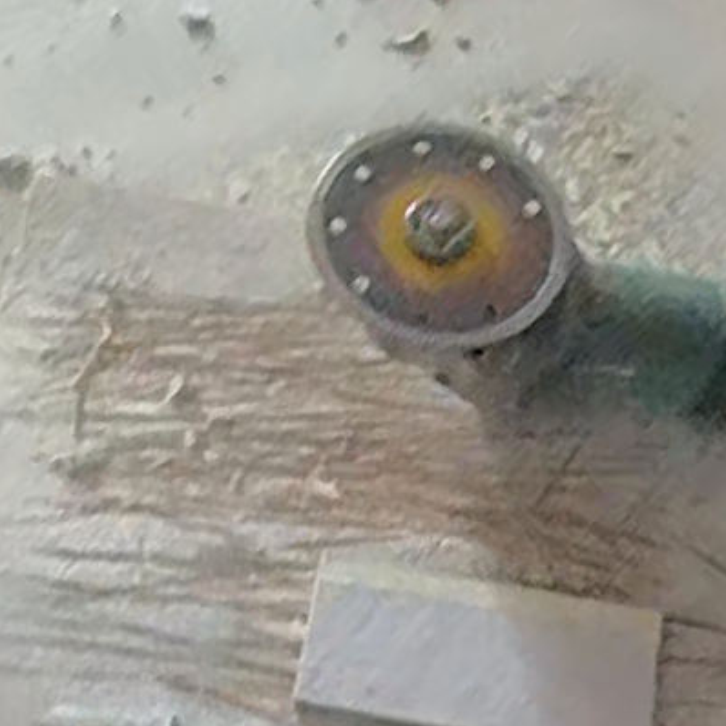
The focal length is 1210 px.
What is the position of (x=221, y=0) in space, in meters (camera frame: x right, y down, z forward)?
(-0.080, -0.201, 0.704)

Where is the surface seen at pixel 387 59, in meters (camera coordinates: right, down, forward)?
(0.013, -0.165, 0.688)

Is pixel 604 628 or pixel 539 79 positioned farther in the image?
pixel 539 79

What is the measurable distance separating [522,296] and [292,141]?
0.211 m

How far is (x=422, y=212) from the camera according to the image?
19.57 inches

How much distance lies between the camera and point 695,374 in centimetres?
54.3

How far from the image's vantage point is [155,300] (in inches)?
23.19

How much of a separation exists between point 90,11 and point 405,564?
373 mm

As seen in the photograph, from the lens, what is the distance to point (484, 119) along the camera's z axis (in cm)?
67.7

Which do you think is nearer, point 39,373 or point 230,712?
point 230,712

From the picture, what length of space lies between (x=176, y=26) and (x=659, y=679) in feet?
1.433

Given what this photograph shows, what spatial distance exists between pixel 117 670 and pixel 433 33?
0.395 m

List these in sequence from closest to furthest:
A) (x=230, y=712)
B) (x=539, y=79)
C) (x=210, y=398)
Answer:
(x=230, y=712) → (x=210, y=398) → (x=539, y=79)

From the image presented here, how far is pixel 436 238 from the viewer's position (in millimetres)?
494

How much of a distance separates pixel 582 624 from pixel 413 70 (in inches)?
12.91

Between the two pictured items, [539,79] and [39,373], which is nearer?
[39,373]

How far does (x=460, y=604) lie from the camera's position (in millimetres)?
511

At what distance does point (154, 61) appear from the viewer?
26.92 inches

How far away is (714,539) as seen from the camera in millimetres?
537

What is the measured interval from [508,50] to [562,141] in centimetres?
6.2

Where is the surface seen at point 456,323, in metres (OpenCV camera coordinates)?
(0.037, -0.015, 0.483)

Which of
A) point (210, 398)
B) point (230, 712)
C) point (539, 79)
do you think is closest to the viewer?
point (230, 712)

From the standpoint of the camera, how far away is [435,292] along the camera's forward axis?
485mm
